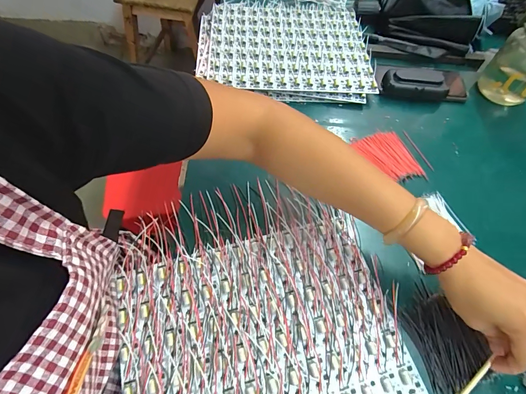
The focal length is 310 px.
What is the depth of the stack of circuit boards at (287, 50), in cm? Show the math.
Endpoints: (197, 49), (374, 68)
True size ≈ 34.0 cm
Size in the image = √((374 − 197)² + (68 − 49)²) = 178 px
Depth = focal length × true size / size in the image = 310 × 34.0 / 178 = 59.2 cm
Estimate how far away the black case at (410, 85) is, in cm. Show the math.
Endpoints: (380, 83), (448, 87)
True size ≈ 11.8 cm
Size in the image = √((448 − 380)² + (87 − 83)²) = 68 px
Depth = focal length × true size / size in the image = 310 × 11.8 / 68 = 53.8 cm
